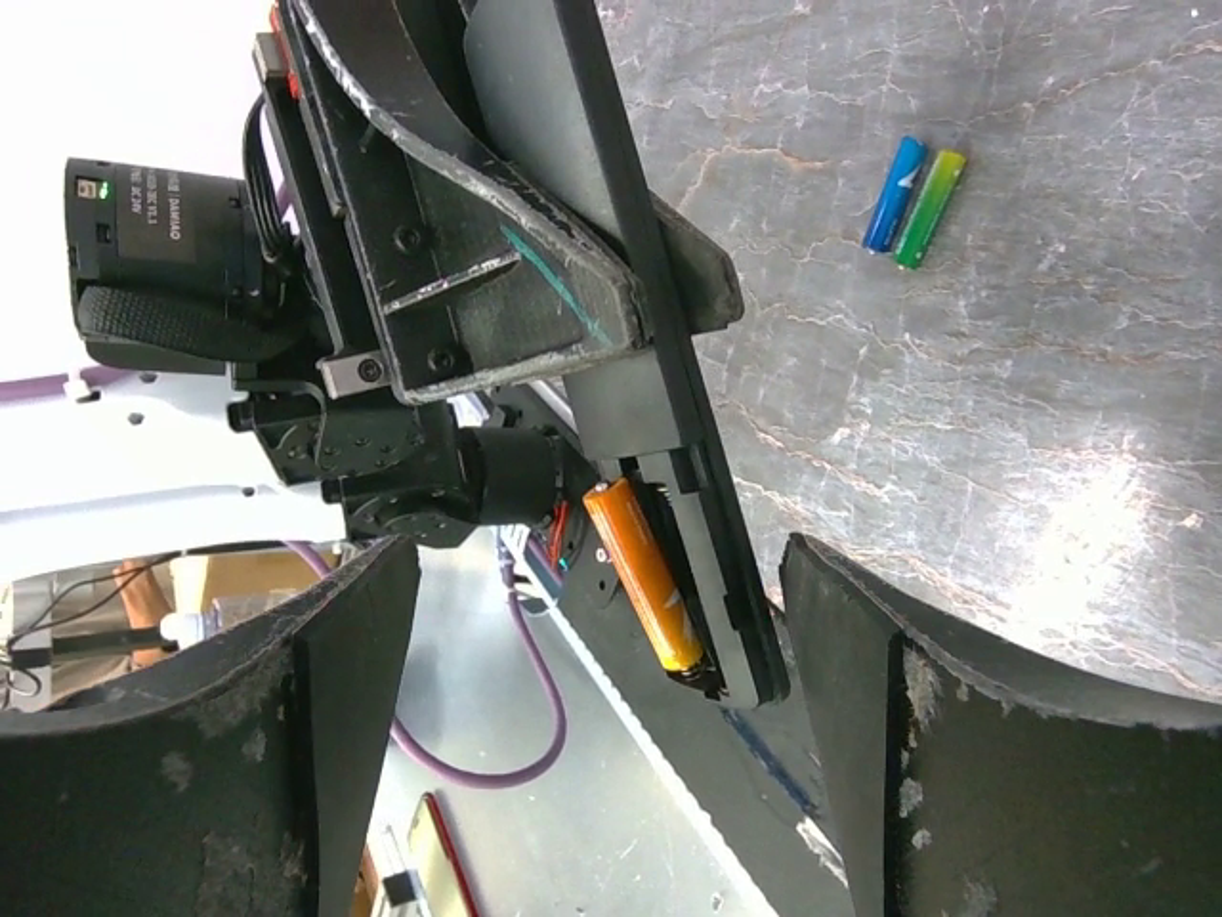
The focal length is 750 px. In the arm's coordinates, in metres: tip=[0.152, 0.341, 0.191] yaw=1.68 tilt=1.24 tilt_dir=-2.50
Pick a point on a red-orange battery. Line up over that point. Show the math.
Red-orange battery: pixel (613, 507)
Going straight down, the gripper lands at: (635, 549)
Gap right in the image ≈ -0.002 m
Gap up in the image ≈ 0.008 m
Image right, in the arm's axes = (cos(yaw), sin(yaw)) = (cos(1.68), sin(1.68)) = (-0.109, 0.994)
Image up, in the arm's axes = (-sin(yaw), cos(yaw)) = (-0.994, -0.109)
Move = gap right × image right + gap up × image up = -0.002 × (-0.109, 0.994) + 0.008 × (-0.994, -0.109) = (-0.008, -0.003) m
Target = tip + move = (0.152, 0.341) + (-0.008, -0.003) = (0.144, 0.338) m
Distance to move = √((-0.008)² + (-0.003)²) = 0.009 m
Lined up to begin with (within 0.02 m)? 0.009 < 0.02, so yes
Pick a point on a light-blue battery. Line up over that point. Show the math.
Light-blue battery: pixel (909, 157)
Going straight down, the gripper lands at: (635, 549)
Gap right in the image ≈ -0.033 m (measured in the arm's xy plane; from this camera angle, the point appears right of the landing spot)
Gap up in the image ≈ 0.141 m
Image right, in the arm's axes = (cos(yaw), sin(yaw)) = (cos(1.68), sin(1.68)) = (-0.109, 0.994)
Image up, in the arm's axes = (-sin(yaw), cos(yaw)) = (-0.994, -0.109)
Move = gap right × image right + gap up × image up = -0.033 × (-0.109, 0.994) + 0.141 × (-0.994, -0.109) = (-0.137, -0.048) m
Target = tip + move = (0.152, 0.341) + (-0.137, -0.048) = (0.015, 0.293) m
Distance to move = √((-0.137)² + (-0.048)²) = 0.145 m
Lined up to begin with (within 0.02 m)? 0.145 ≥ 0.02, so no
